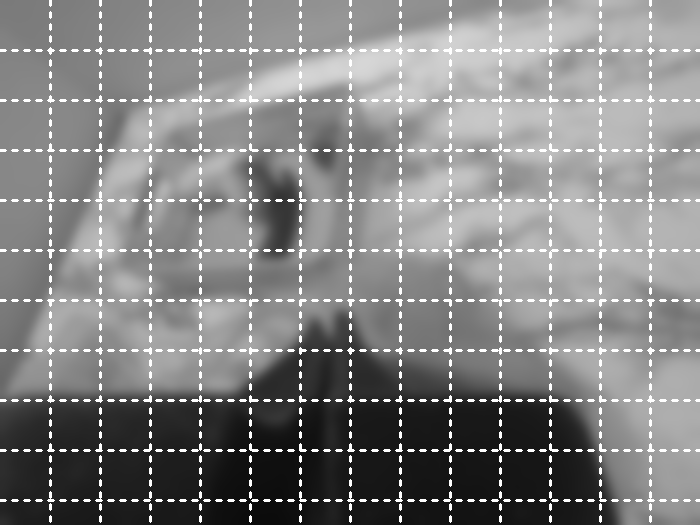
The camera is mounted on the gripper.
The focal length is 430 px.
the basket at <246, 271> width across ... 305 millimetres.
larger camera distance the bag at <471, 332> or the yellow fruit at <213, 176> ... The yellow fruit.
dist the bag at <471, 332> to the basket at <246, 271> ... 227 millimetres.
